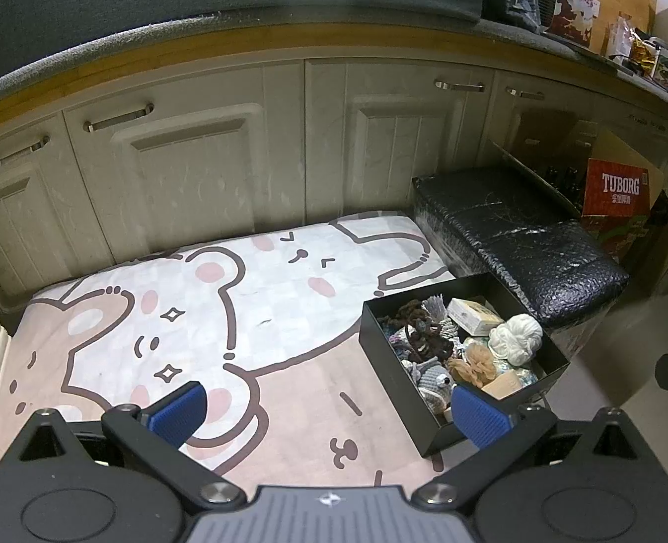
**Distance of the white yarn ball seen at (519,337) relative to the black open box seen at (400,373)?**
15.8 centimetres

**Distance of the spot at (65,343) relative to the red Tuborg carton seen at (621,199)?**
101.6 centimetres

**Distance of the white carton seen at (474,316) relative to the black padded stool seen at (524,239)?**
18.0 centimetres

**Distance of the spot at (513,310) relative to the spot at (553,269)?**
10.1 centimetres

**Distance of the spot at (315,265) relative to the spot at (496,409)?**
48.2 centimetres

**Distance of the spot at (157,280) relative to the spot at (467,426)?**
52.8 centimetres

